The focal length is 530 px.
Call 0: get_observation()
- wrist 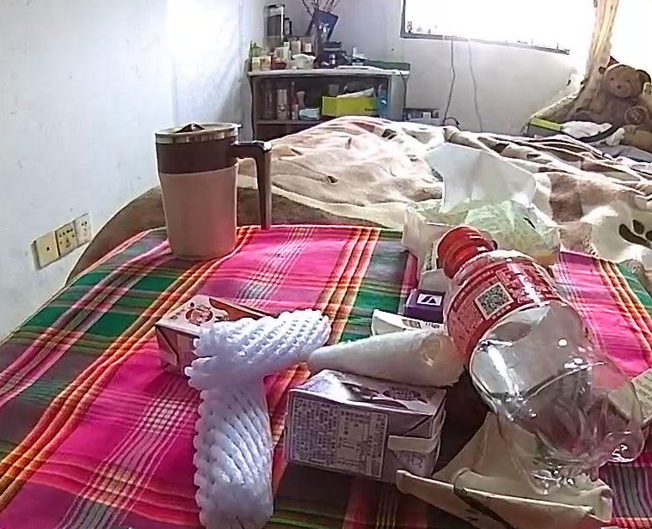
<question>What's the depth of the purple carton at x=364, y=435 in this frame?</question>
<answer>0.23 meters.</answer>
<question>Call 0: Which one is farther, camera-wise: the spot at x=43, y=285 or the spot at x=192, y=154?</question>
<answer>The spot at x=43, y=285.</answer>
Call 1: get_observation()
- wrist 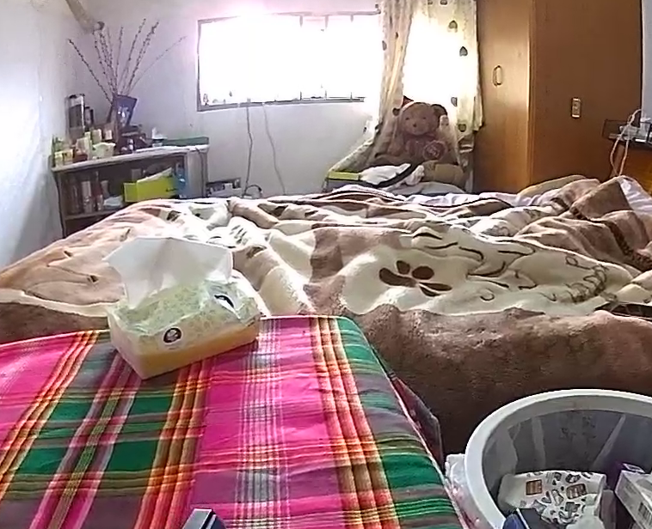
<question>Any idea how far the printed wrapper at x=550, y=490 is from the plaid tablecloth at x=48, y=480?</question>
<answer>0.37 meters.</answer>
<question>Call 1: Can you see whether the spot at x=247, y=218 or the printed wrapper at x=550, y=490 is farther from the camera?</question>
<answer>The spot at x=247, y=218.</answer>
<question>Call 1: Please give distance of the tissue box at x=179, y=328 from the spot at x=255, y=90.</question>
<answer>2.53 meters.</answer>
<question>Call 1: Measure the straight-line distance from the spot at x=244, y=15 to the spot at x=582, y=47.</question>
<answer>1.70 meters.</answer>
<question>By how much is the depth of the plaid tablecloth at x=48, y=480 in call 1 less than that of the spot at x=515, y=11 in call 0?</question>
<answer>2.16 meters.</answer>
